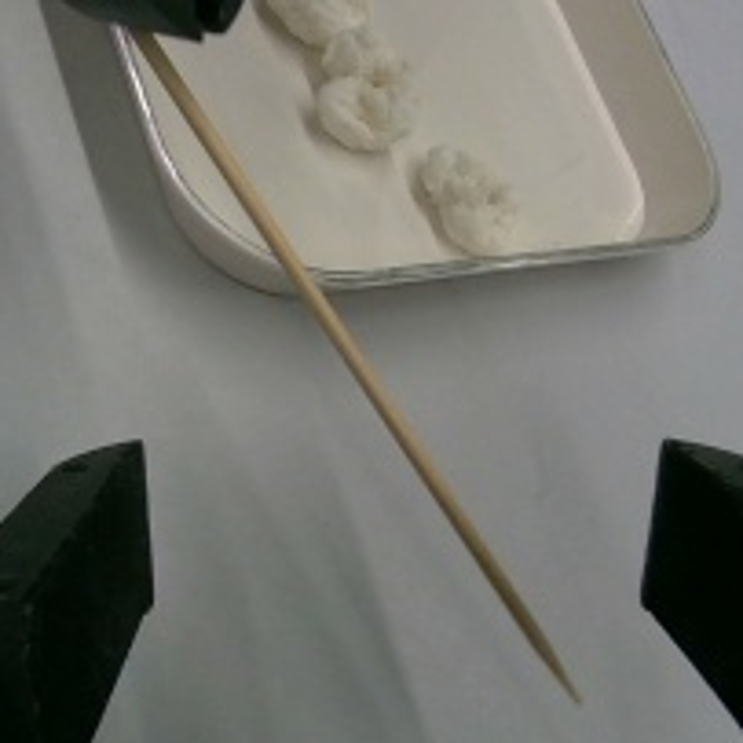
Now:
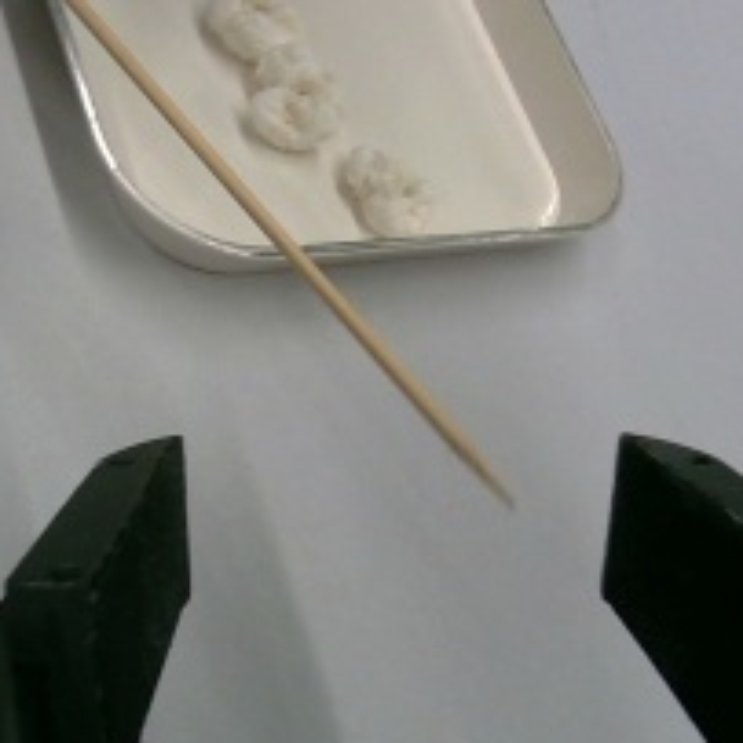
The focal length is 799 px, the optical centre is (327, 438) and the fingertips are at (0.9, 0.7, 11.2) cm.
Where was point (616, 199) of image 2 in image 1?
[714, 206]
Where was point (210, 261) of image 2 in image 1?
[269, 281]
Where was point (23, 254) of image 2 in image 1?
[64, 271]
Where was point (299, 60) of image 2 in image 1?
[373, 46]
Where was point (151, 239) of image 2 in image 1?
[206, 255]
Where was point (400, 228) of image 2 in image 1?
[485, 241]
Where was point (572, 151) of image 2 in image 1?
[660, 156]
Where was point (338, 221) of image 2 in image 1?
[413, 233]
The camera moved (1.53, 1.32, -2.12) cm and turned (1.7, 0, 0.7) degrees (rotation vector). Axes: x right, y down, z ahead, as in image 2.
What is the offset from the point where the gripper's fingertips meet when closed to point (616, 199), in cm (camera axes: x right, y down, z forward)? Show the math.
Same point in image 1: (714, 206)
Lens distortion: small
Without the rotation = (714, 206) rotated by (-1.7, 0, -0.7) degrees = (708, 227)
Shift in x = 708 - 616 = 92 px
Pixels from centre = 708 - 327 = 381 px
Depth = (focal length * move right - pixels from centre * move ahead) / shift = (799 * 1.53 - 381 * (-2.12)) / 92 = (1222.47 - (-807.72)) / 92 = 2030.19 / 92 = 22.1 cm
Right of the camera = (x - centre x) * depth / focal length = (616 - 327) * 22.1 / 799 = 8.0 cm
Down from the camera = (y - centre y) * depth / focal length = (199 - 438) * 22.1 / 799 = -6.6 cm
Offset = (right, down, depth) - fingertips = (8.0, -6.6, 22.1) - (0.9, 0.7, 11.2) = (7.1, -7.3, 10.9) cm
Between the fingers? no
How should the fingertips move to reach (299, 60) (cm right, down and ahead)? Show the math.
Same point in image 1: (373, 46)
Lens distortion: small
Without the rotation = (373, 46) rotated by (-1.7, 0, -0.7) degrees = (368, 74)
Shift in x = 368 - 299 = 69 px
Pixels from centre = 368 - 327 = 41 px
Depth = (focal length * move right - pixels from centre * move ahead) / shift = (799 * 1.53 - 41 * (-2.12)) / 69 = (1222.47 - (-86.92)) / 69 = 1309.39 / 69 = 19.0 cm
Right of the camera = (x - centre x) * depth / focal length = (299 - 327) * 19.0 / 799 = -0.7 cm
Down from the camera = (y - centre y) * depth / focal length = (60 - 438) * 19.0 / 799 = -9.0 cm
Offset = (right, down, depth) - fingertips = (-0.7, -9.0, 19.0) - (0.9, 0.7, 11.2) = (-1.6, -9.7, 7.8) cm
Between the fingers? no
